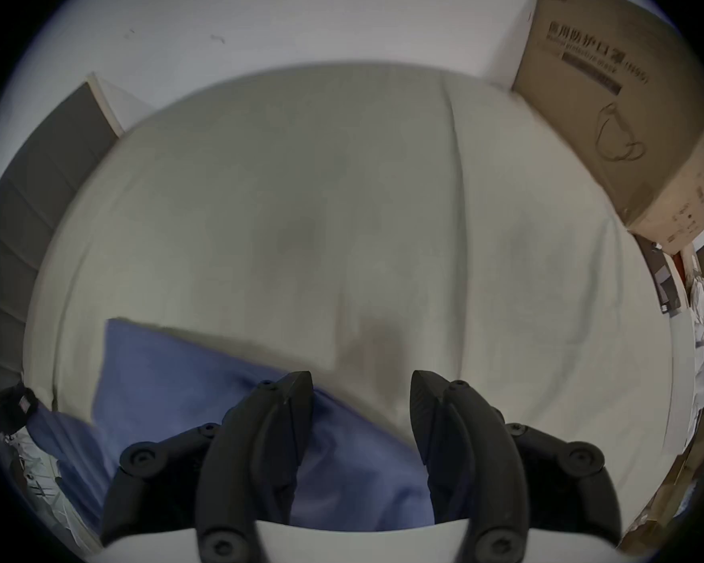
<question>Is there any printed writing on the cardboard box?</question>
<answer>Yes, there is.</answer>
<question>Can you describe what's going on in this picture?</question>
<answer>A two-fingered black gripper is held over a broad surface covered in pale fabric that looks like a bed. A piece of smooth cloth lies partly beneath the gripper, and a cardboard box stands in the top right corner. A padded panel is visible on the left, with a plain wall behind.</answer>
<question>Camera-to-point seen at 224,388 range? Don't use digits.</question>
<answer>sixteen centimetres</answer>
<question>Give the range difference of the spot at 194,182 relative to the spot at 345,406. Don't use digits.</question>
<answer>eight centimetres</answer>
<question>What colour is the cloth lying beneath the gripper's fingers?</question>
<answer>The cloth is a muted purplish blue.</answer>
